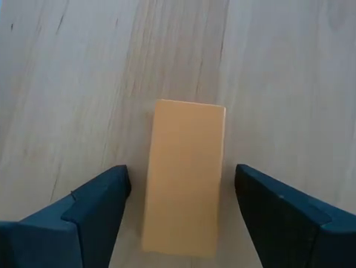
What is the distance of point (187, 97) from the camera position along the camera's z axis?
0.381 ft

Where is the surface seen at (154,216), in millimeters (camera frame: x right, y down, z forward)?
(-9, 31, 91)

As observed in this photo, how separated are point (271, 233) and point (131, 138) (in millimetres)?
67

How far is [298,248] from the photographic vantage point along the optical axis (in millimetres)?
69

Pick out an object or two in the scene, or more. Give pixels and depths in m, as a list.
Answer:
- orange block [182,175]: 0.094 m

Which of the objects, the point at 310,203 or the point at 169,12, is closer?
the point at 310,203

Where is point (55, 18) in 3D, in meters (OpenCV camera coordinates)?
(-0.062, -0.059, 0.116)

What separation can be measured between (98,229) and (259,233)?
2.23 inches

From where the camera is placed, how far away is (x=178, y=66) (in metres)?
0.118

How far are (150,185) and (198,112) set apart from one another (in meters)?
0.034

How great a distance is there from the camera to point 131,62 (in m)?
0.116

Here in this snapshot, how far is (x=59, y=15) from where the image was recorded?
0.117 metres

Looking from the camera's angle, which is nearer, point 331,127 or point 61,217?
point 61,217

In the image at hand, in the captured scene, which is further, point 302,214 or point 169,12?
point 169,12

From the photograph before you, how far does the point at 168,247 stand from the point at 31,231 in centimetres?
6.0

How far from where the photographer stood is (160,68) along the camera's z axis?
0.384ft

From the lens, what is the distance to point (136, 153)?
0.359 ft

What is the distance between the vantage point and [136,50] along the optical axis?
118 mm
